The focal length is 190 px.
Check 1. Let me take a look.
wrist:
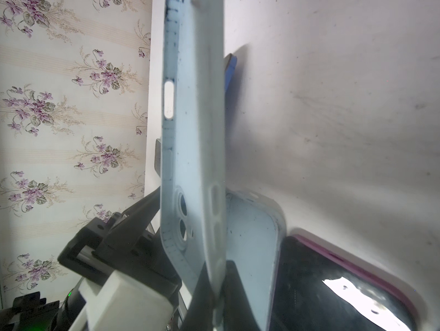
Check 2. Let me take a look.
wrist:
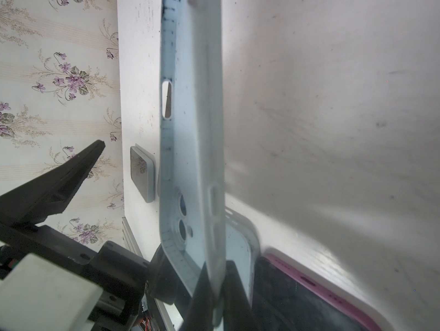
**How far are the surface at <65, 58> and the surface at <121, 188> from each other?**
0.383m

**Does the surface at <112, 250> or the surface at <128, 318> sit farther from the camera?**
the surface at <112, 250>

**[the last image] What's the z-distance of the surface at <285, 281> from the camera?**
0.113m

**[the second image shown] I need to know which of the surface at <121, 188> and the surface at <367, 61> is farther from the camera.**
the surface at <121, 188>

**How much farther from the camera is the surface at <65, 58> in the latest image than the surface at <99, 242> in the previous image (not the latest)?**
0.335m

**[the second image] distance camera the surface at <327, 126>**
0.093m

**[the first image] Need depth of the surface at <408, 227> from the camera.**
0.087m

